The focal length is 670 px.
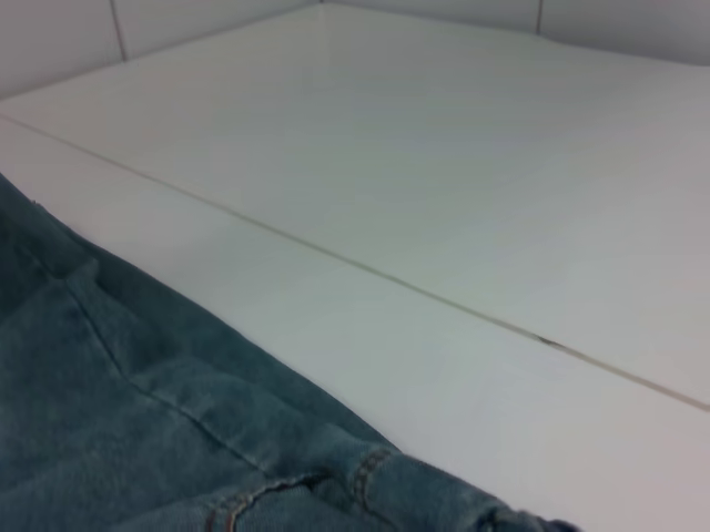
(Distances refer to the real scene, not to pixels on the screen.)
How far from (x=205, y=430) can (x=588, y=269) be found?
27.7cm

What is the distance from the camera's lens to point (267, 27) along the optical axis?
3.340ft

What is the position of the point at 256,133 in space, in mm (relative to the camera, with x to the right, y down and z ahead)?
(-106, -136, 680)

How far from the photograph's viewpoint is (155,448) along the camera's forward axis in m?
0.31

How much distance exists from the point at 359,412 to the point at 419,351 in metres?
0.06

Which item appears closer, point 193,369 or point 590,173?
point 193,369

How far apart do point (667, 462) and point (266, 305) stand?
24.6cm

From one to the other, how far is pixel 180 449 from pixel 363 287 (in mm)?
176

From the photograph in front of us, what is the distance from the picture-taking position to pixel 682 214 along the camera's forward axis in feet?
1.70

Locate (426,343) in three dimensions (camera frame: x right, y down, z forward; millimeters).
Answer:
(38, 45, 400)

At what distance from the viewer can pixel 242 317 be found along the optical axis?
0.43m

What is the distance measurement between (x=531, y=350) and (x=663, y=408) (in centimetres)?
7.5

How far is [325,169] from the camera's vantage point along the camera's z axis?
1.993ft

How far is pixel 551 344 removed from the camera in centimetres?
39.6

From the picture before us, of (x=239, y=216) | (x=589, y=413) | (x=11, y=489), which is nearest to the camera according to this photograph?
(x=11, y=489)

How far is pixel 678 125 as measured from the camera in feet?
2.17

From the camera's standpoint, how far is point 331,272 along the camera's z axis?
1.531ft

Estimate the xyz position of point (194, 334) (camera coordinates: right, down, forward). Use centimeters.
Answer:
(-9.8, 3.9, 39.3)

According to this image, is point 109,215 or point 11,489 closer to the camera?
point 11,489

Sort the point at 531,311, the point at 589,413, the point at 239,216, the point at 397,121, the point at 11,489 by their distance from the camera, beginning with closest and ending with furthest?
the point at 11,489 < the point at 589,413 < the point at 531,311 < the point at 239,216 < the point at 397,121

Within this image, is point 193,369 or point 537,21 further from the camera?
point 537,21

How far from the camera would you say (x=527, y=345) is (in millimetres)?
396

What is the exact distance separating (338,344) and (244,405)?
0.275 ft
